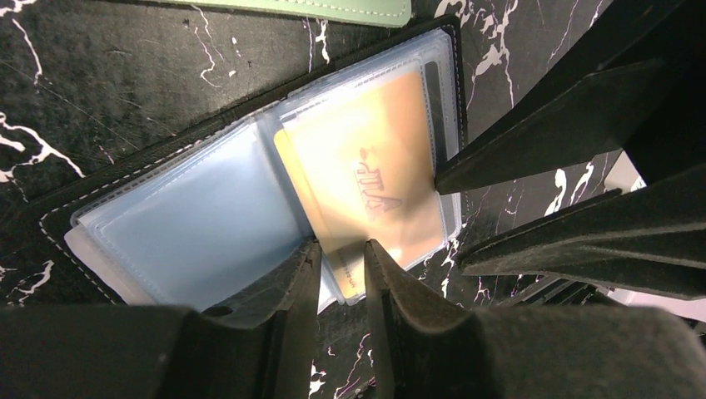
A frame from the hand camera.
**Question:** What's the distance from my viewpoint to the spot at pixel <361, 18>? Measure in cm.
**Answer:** The depth is 11.6cm.

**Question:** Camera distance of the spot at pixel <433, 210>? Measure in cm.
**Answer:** It's roughly 15.8cm from the lens.

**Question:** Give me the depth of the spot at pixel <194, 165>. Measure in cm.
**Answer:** 10.3cm or so.

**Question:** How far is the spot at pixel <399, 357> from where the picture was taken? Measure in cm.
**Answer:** It's about 6.2cm away.

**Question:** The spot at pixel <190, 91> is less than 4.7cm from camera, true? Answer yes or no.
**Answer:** No

